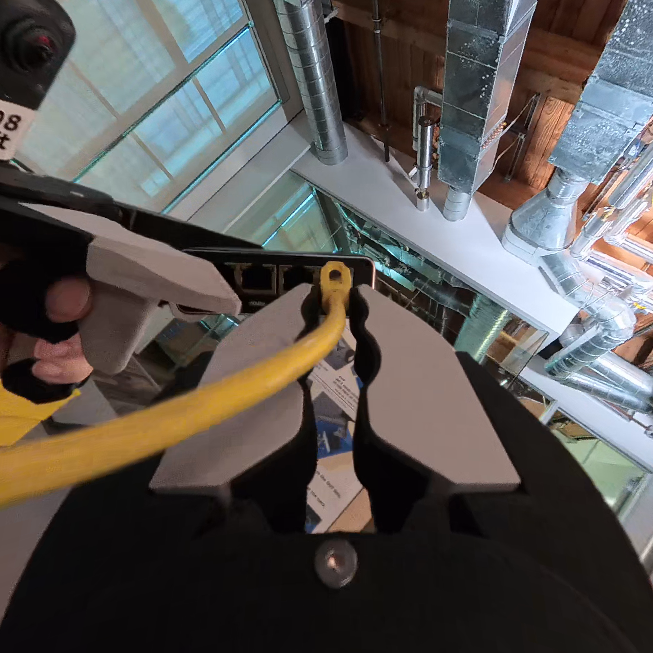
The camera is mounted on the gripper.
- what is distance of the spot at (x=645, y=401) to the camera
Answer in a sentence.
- I'd estimate 2.96 m.
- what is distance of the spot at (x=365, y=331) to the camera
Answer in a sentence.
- I'd estimate 0.10 m.
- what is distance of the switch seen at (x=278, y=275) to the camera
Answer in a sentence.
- I'd estimate 0.15 m.
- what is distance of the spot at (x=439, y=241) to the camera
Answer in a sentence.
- I'd estimate 3.08 m.
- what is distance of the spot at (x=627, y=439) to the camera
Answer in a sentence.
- I'd estimate 3.42 m.
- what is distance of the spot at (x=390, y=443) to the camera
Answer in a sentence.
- I'd estimate 0.07 m.
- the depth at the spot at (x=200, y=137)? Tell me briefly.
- Roughly 3.25 m.
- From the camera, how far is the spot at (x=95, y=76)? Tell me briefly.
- 2.44 m or so.
